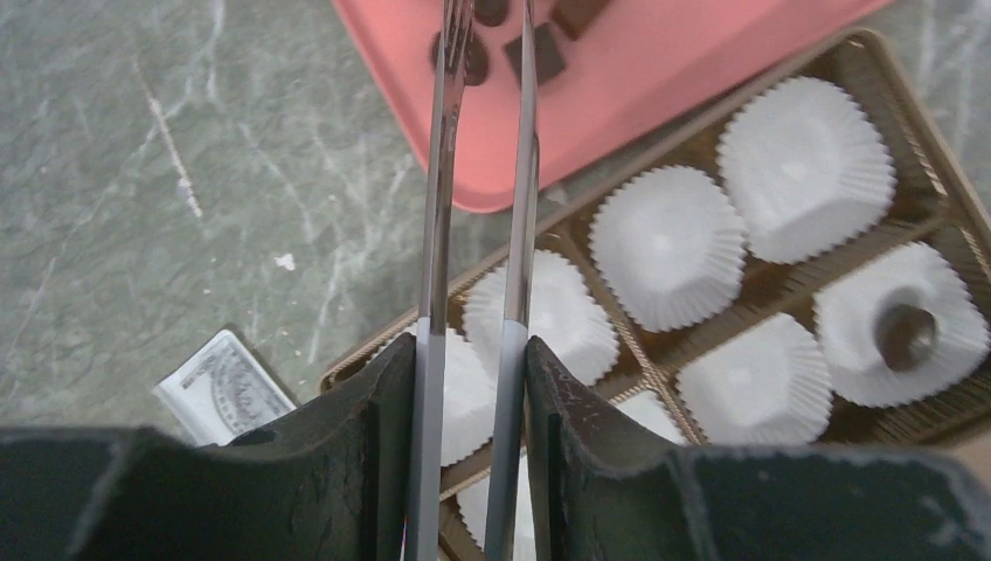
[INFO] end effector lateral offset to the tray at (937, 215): right 211 mm
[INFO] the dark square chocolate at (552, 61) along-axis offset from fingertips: 177 mm
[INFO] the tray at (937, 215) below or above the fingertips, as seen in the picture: above
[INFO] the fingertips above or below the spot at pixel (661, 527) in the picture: above
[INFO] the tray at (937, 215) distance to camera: 232 mm
